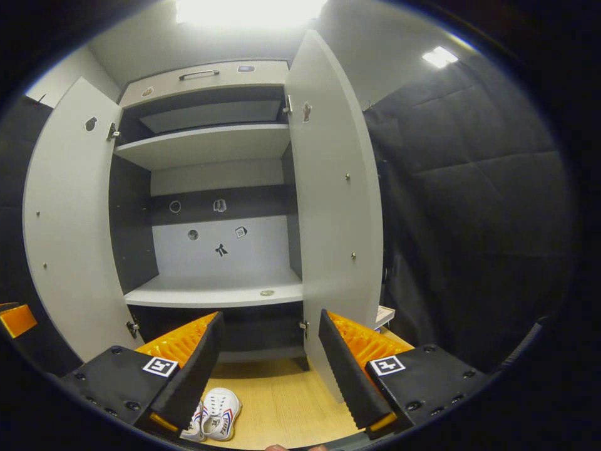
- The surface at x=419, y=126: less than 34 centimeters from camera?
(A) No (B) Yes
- (A)
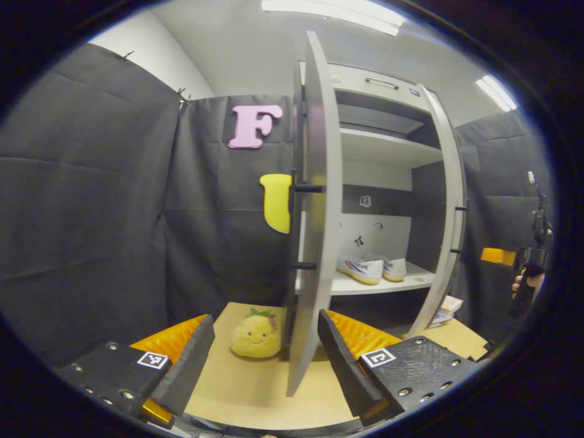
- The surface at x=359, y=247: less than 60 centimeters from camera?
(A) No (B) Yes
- (A)
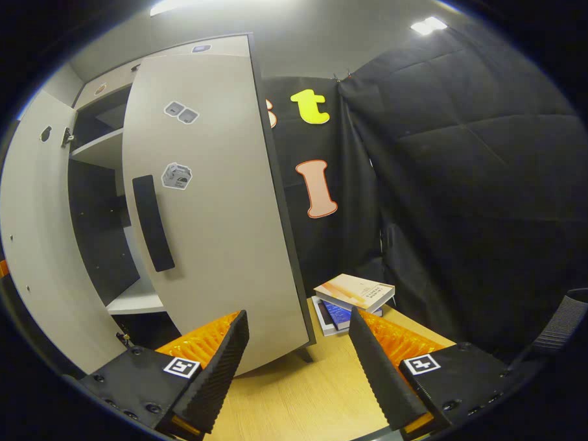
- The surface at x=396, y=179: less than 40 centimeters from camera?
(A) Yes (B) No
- (B)
